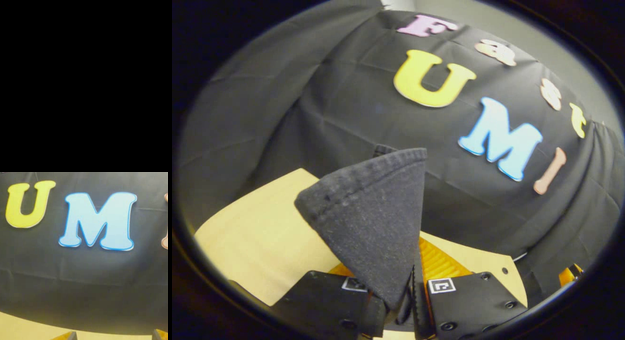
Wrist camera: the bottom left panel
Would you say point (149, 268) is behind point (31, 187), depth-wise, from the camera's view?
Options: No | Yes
No
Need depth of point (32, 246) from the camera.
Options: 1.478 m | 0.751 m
0.751 m
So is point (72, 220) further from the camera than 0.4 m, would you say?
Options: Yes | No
Yes
